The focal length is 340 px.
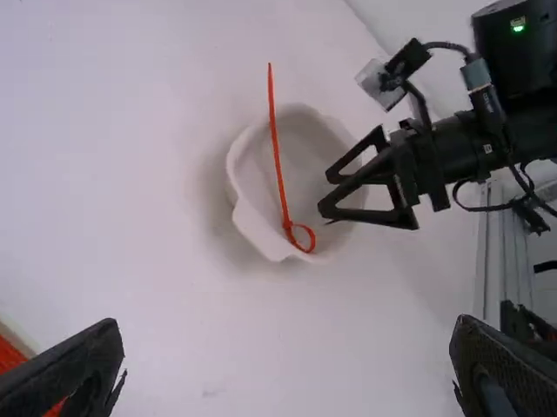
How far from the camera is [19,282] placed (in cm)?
20.2

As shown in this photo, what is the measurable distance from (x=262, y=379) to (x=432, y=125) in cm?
25.4

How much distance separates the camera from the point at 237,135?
14.69 inches

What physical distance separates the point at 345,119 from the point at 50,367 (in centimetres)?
52.7

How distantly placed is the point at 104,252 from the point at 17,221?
55mm

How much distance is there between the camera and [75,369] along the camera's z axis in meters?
0.073

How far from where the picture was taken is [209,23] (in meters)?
0.432

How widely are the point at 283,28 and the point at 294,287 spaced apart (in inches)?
16.96

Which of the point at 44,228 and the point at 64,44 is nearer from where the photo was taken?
the point at 44,228

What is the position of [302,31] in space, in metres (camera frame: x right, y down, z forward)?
(0.029, -0.313, 0.586)

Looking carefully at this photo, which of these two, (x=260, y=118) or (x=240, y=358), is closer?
(x=240, y=358)

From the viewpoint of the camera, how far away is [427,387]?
15.23 inches

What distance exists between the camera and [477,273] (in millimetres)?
588

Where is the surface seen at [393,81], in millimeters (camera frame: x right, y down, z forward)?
(86, -104, 268)

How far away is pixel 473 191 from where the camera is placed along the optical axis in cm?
75.5

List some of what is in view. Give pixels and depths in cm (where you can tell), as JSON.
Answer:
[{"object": "white bowl", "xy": [239, 204], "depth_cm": 27.9}, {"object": "tie", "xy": [278, 165]}]

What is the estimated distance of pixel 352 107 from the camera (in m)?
0.576

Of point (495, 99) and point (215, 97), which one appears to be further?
point (215, 97)
